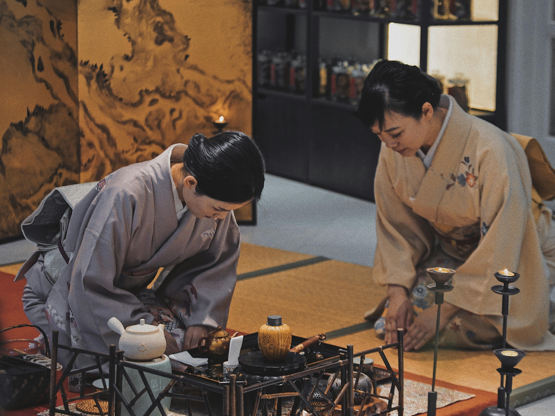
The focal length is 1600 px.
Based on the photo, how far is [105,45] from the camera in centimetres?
871

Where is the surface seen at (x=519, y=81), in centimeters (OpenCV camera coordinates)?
(155, -81, 1027)

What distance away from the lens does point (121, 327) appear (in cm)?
403

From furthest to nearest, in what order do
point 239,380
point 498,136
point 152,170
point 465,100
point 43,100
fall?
point 43,100 → point 465,100 → point 498,136 → point 152,170 → point 239,380

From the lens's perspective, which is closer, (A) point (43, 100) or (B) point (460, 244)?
(B) point (460, 244)

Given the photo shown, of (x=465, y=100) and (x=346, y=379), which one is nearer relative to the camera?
(x=346, y=379)

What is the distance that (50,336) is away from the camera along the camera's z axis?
516 centimetres

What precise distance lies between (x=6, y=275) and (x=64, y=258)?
7.64 ft

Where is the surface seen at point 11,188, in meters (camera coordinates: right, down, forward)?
(-1.43, -0.10, 8.63)

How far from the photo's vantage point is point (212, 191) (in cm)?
444

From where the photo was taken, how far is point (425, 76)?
5545 millimetres

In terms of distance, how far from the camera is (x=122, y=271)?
496 cm

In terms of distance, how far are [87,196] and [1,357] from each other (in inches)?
22.8

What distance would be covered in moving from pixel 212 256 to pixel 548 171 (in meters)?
1.56

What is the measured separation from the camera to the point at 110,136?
29.4 ft

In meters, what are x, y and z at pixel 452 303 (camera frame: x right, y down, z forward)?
(0.63, 0.34, 5.74)

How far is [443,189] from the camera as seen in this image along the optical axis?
5.80 metres

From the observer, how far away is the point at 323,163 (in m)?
11.8

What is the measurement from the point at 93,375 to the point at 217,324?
1.73 ft

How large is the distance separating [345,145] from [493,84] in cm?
152

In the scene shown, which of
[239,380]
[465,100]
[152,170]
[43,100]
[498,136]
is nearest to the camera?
[239,380]

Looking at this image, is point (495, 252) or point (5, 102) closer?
point (495, 252)

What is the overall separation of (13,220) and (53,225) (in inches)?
138
